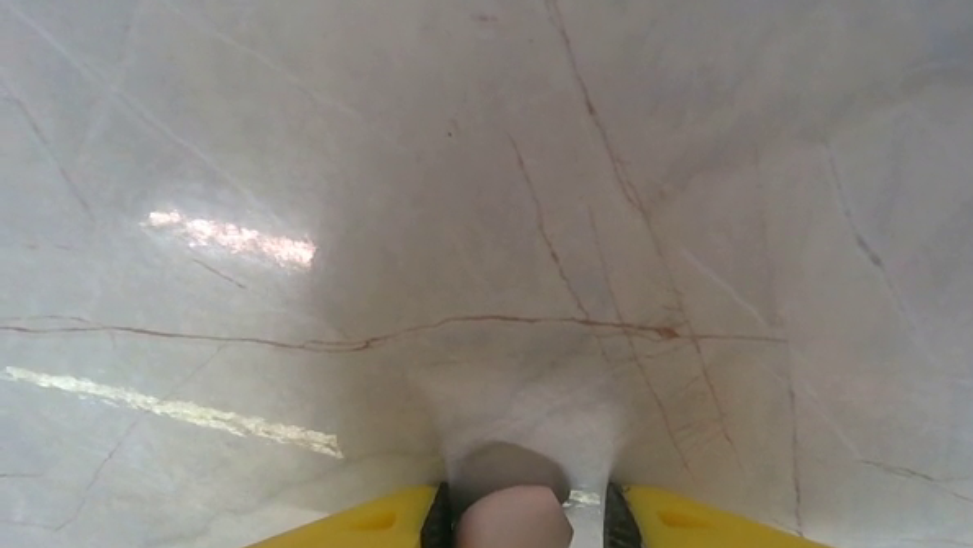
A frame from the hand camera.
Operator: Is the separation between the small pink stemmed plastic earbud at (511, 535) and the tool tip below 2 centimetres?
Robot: Yes
